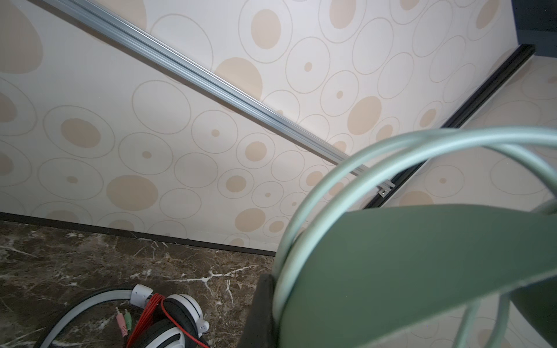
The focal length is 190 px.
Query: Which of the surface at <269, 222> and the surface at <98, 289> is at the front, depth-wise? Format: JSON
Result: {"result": "surface at <98, 289>"}
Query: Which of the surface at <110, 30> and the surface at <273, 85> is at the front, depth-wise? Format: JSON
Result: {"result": "surface at <110, 30>"}
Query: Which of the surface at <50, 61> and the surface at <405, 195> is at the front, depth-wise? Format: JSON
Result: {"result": "surface at <50, 61>"}
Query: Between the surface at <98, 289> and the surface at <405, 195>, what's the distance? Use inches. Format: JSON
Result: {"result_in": 35.5}
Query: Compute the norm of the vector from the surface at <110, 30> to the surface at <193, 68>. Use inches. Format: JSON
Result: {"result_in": 4.5}
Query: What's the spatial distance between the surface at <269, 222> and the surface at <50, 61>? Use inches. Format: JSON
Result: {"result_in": 23.7}
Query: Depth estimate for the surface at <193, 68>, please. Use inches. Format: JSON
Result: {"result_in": 13.4}
